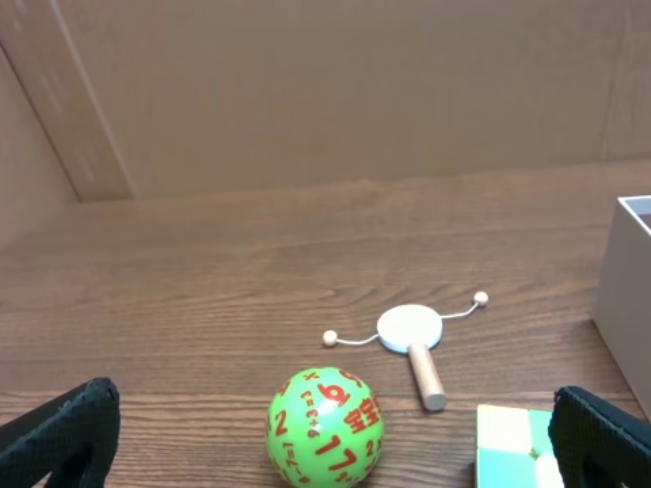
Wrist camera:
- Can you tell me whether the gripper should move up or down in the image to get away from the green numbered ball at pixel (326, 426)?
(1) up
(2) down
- 1
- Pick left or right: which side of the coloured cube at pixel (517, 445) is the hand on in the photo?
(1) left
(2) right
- 1
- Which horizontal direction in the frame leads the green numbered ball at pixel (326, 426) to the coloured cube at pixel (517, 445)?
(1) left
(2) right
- 2
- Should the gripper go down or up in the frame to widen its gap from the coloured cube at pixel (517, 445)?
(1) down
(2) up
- 2
